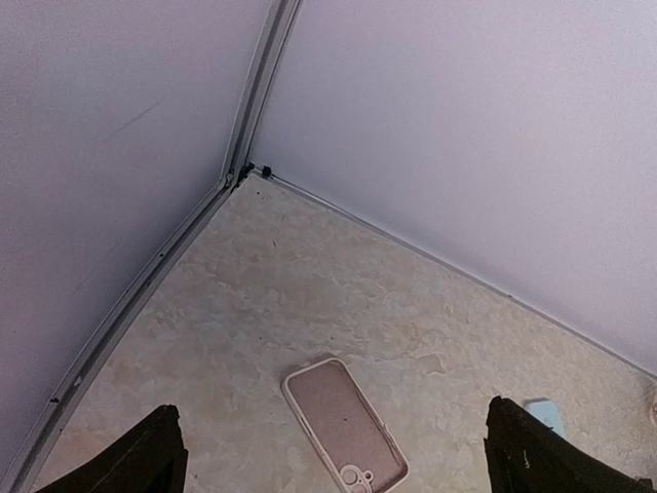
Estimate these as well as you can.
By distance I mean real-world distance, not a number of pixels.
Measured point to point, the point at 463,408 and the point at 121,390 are 0.379 metres apart.
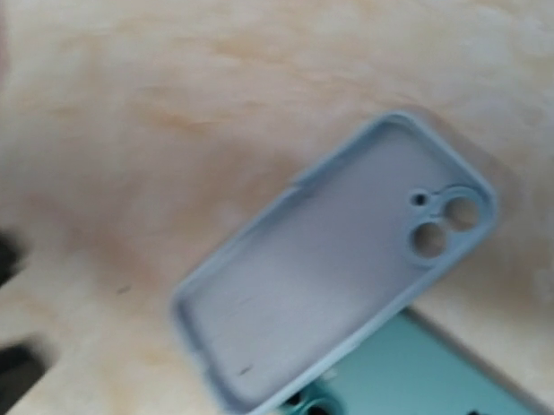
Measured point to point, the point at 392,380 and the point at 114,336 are 0.152 metres apart.
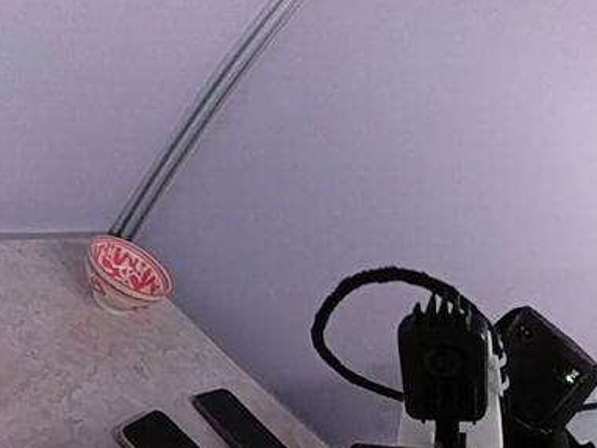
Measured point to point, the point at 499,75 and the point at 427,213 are 0.215 metres apart.
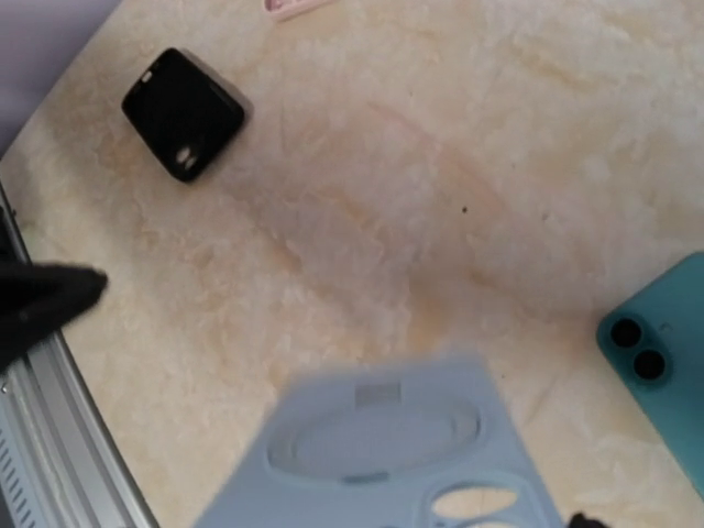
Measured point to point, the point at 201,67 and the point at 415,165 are 0.243 metres apart.
